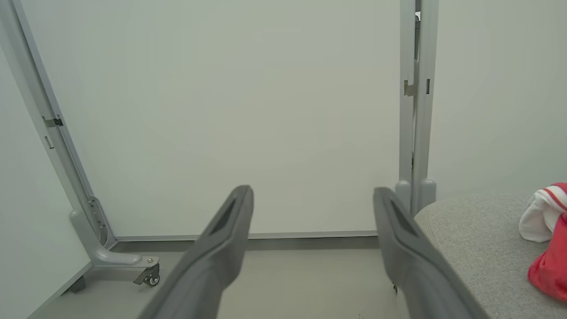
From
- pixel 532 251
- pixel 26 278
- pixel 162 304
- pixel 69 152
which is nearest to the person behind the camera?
pixel 162 304

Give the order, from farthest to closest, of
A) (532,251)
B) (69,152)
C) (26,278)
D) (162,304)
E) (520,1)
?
(69,152) → (26,278) → (520,1) → (532,251) → (162,304)

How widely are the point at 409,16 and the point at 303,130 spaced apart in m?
0.363

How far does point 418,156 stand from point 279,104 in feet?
1.274

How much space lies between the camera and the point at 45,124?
83.9 centimetres

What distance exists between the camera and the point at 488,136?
72.0 centimetres

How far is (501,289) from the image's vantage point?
295 mm

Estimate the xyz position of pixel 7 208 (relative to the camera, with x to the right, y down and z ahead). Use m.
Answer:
(-0.641, 0.114, 0.712)

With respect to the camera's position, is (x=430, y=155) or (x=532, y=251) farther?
(x=430, y=155)

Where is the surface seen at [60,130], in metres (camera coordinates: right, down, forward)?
(-0.653, -0.086, 0.914)

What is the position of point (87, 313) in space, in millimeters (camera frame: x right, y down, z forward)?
(-551, 431, 849)

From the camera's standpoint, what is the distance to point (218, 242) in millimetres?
85

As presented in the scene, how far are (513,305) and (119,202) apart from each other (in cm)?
104.6

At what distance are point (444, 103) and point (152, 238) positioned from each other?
975mm

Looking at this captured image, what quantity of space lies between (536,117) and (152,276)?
111.0cm

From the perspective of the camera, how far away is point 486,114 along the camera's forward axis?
0.704m

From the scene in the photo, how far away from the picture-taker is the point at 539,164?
28.16 inches

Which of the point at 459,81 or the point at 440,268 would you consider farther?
the point at 459,81

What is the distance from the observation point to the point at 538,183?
727 millimetres

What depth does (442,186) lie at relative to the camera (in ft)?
2.576

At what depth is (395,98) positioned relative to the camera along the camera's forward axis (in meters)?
0.735

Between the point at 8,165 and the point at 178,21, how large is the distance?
0.524 metres

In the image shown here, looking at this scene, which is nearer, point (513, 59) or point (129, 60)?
point (513, 59)
